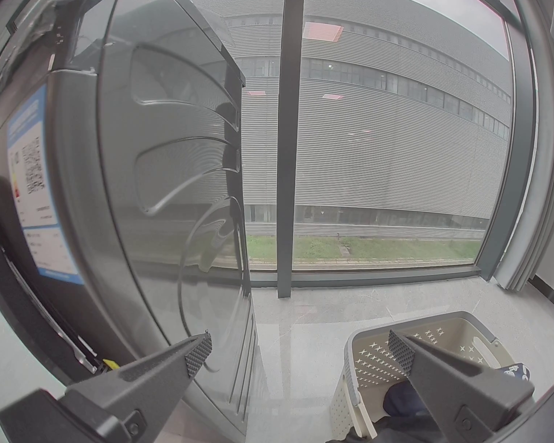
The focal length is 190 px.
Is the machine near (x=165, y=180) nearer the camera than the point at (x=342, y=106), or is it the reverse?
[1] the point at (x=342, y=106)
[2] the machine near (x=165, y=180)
2
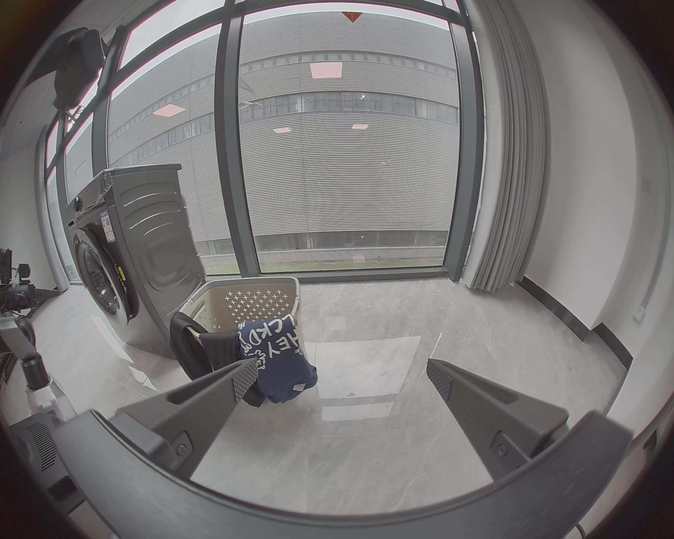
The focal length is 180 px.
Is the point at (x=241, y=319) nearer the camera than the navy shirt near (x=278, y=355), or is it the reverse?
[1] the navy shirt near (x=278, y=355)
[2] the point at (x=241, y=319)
1
